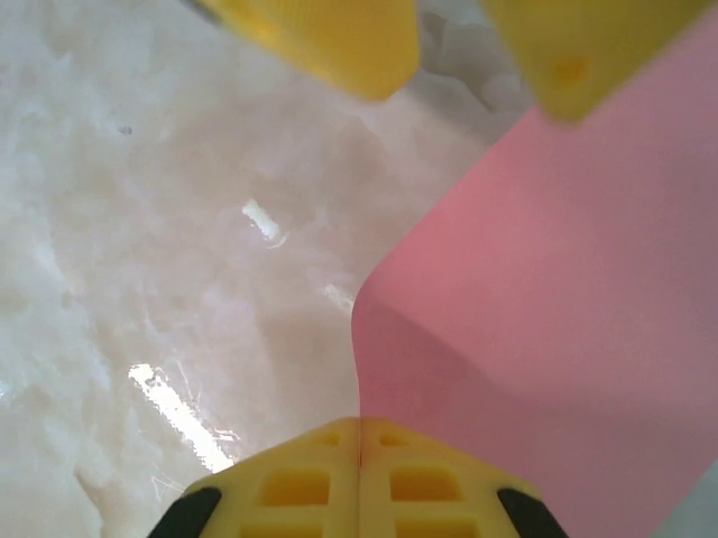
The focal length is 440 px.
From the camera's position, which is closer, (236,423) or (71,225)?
(236,423)

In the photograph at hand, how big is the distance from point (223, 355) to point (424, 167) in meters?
0.09

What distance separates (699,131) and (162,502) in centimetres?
19.9

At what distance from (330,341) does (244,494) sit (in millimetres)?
78

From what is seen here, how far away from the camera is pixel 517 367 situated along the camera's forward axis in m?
0.13

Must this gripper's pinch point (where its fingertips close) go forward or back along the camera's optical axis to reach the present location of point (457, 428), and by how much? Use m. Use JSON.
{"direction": "forward", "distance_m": 0.037}

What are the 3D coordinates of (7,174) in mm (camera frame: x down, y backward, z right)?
(-38, -166, -134)

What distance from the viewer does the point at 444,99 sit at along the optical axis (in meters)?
0.15

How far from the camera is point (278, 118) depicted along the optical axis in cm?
15.7

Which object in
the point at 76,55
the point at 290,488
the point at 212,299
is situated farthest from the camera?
the point at 76,55

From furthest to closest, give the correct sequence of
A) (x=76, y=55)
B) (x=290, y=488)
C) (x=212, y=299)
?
(x=76, y=55)
(x=212, y=299)
(x=290, y=488)

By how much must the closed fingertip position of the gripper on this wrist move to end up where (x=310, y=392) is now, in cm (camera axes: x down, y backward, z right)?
(0.2, -4.4, -1.6)

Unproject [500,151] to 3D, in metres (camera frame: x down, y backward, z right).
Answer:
(-0.040, -0.144, 0.046)

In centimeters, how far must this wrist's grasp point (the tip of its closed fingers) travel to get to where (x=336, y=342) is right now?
4.8

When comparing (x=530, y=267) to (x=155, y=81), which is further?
(x=155, y=81)

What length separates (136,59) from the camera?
0.554 feet

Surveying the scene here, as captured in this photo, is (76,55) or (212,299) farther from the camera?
(76,55)

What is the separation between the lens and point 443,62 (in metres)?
0.15

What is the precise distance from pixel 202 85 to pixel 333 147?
57 mm

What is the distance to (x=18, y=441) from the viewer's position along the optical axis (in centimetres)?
14.5

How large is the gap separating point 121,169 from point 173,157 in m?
0.02

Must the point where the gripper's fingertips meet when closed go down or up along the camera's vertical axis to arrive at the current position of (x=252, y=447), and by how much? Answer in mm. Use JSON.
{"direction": "down", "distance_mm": 19}

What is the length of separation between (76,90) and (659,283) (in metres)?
0.21

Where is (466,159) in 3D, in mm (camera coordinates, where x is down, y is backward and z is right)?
(-38, -145, 35)

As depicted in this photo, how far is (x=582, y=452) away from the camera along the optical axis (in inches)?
4.87

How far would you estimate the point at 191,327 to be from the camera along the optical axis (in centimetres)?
14.6

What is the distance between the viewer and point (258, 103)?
15.9 centimetres
